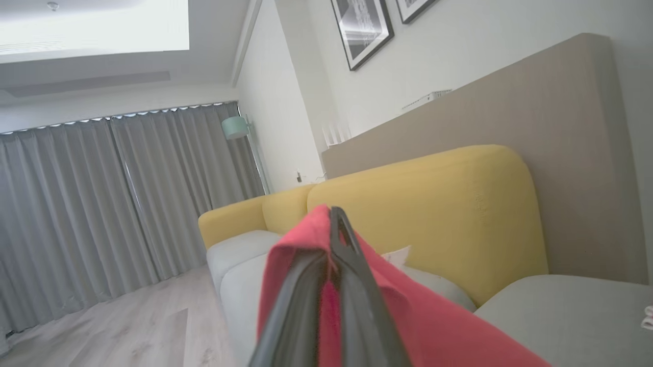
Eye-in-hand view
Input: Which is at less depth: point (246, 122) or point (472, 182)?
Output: Looks like point (472, 182).
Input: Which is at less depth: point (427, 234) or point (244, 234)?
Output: Looks like point (427, 234).
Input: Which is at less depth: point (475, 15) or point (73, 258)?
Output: Looks like point (475, 15).
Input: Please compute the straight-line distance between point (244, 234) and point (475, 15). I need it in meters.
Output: approx 2.32m
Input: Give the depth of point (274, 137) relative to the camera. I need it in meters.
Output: The camera is 2.64m from point (274, 137).
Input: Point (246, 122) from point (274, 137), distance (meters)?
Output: That's roughly 0.68m.
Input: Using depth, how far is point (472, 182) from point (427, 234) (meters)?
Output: ~0.21m
